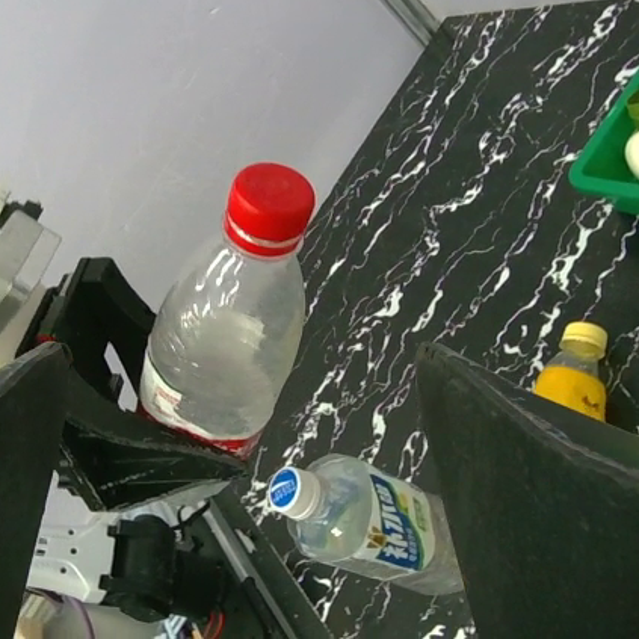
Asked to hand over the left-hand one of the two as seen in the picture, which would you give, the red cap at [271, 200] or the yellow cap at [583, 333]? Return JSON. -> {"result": "the red cap"}
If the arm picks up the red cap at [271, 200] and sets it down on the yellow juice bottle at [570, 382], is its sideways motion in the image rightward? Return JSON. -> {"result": "yes"}
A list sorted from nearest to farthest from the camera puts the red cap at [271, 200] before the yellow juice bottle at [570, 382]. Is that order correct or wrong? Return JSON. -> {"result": "correct"}
